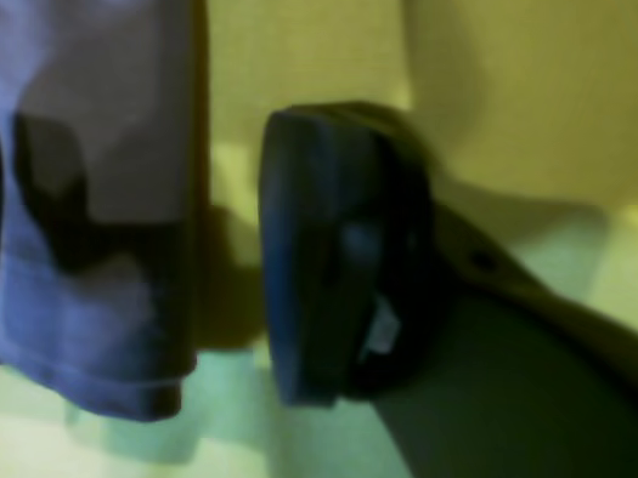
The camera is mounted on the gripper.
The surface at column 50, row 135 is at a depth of 0.118 metres.
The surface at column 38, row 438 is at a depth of 0.151 metres.
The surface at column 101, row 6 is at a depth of 0.109 metres.
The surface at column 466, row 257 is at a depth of 0.086 metres.
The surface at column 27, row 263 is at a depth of 0.126 metres.
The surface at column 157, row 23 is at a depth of 0.110 metres.
